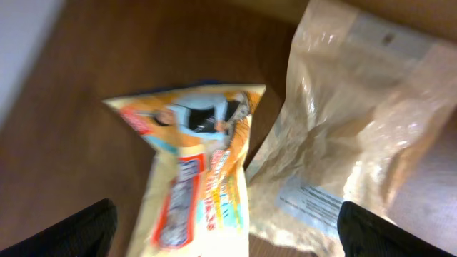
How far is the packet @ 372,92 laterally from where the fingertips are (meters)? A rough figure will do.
right 0.12 meters
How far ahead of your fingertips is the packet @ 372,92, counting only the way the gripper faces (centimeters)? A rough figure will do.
12 centimeters
